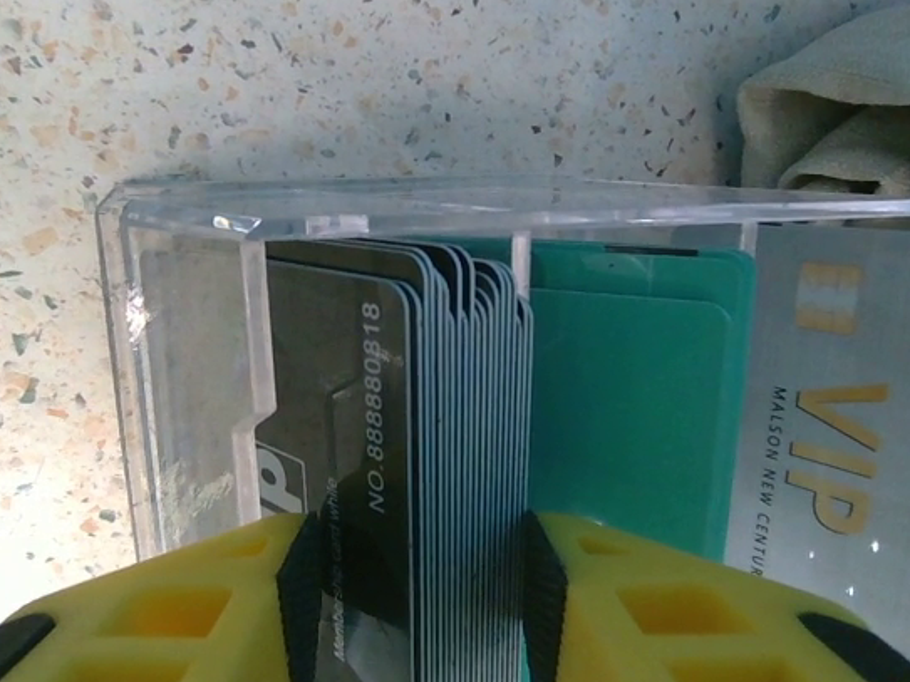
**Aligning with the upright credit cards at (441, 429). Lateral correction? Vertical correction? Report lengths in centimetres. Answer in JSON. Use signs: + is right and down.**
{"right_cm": 0.3, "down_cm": -2.2}

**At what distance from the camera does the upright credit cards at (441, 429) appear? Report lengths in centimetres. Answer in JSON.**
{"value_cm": 8.1}

